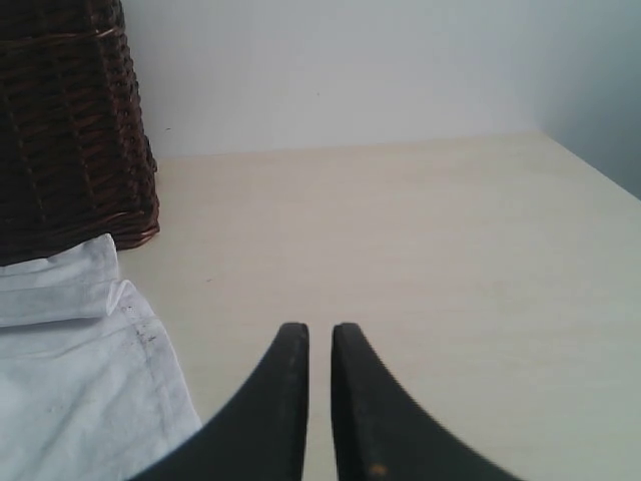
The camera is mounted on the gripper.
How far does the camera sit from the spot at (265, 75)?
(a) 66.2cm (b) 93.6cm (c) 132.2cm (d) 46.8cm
a
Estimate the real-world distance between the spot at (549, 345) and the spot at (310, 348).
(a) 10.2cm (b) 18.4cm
b
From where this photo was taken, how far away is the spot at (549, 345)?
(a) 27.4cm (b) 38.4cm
b
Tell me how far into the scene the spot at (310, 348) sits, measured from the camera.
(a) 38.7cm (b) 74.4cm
a
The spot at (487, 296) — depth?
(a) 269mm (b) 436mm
b
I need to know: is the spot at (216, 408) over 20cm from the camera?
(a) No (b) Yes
b
